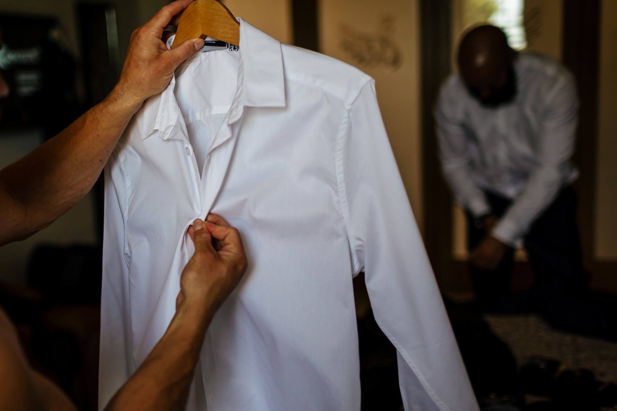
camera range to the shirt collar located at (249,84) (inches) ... 37.8
